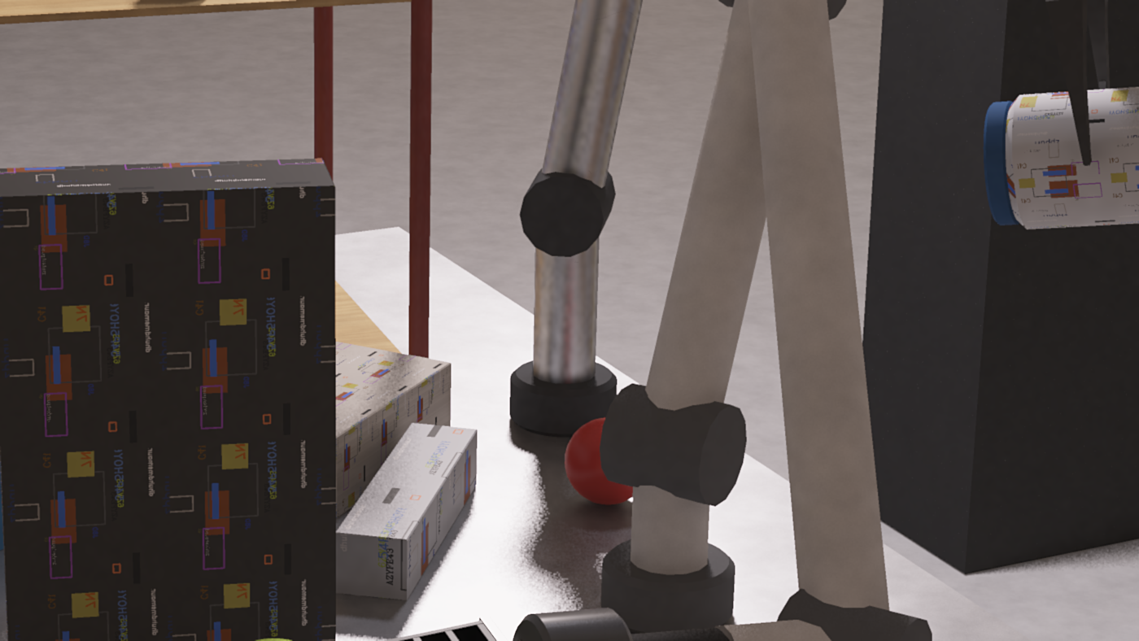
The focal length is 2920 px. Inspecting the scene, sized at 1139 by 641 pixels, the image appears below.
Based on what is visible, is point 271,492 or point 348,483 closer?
point 271,492

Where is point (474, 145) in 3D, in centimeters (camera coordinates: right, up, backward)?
(-18.5, 34.2, -570.2)

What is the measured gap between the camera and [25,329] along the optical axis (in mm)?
1567

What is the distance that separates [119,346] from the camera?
5.186ft

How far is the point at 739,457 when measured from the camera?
67.80 inches

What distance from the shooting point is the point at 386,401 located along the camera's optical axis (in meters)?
1.920

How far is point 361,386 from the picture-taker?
1.945m

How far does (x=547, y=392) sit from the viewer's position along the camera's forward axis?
2.012 meters

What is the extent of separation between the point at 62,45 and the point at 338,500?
183.92 inches

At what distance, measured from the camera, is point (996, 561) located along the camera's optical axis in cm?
380.8

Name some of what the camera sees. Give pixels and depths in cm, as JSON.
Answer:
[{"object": "jar", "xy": [1052, 162], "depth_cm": 190.5}]

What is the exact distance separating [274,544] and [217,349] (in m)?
0.121

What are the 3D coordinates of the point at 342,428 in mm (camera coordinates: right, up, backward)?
(-146, -69, -1872)

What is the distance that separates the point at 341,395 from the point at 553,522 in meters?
0.169

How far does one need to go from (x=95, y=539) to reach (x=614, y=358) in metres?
2.956

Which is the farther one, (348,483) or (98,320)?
(348,483)

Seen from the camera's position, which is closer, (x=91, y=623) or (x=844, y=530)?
(x=844, y=530)

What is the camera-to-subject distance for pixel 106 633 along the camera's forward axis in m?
1.633
